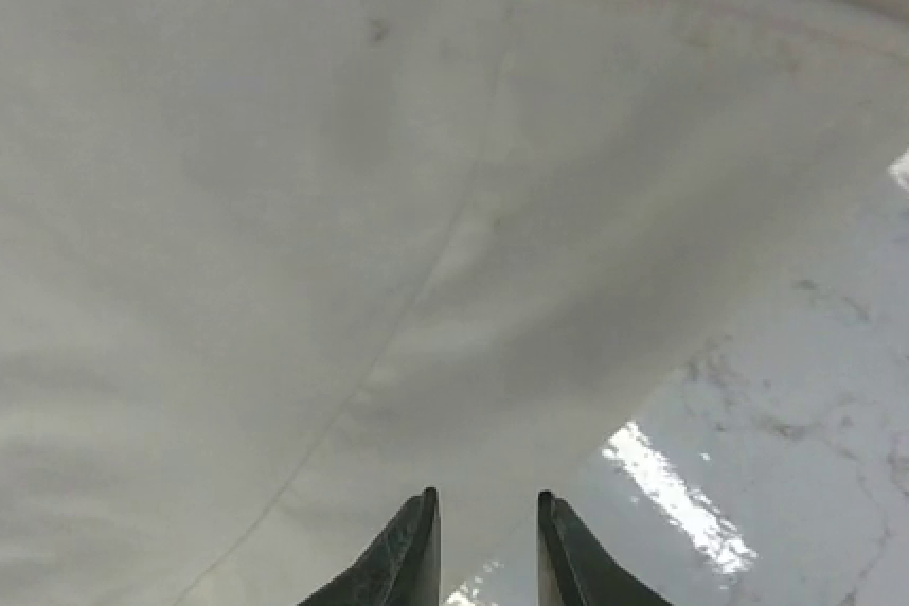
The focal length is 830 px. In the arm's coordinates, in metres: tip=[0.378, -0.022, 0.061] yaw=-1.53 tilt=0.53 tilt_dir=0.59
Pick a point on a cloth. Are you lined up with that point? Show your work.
Cloth: at (257, 217)
Going straight down, the gripper lands at: (549, 406)
Gap right in the picture ≈ -0.070 m
Gap up in the picture ≈ 0.040 m
Picture right, in the arm's axes = (cos(yaw), sin(yaw)) = (cos(-1.53), sin(-1.53)) = (0.041, -0.999)
Picture up, in the arm's axes = (-sin(yaw), cos(yaw)) = (0.999, 0.041)
Move = gap right × picture right + gap up × picture up = -0.070 × (0.041, -0.999) + 0.040 × (0.999, 0.041) = (0.037, 0.072) m
New position = tip + move = (0.378, -0.022) + (0.037, 0.072) = (0.415, 0.050) m
Distance to move = √(0.037² + 0.072²) = 0.081 m
Lined up (within 0.02 m)? 0.081 ≥ 0.02, so no
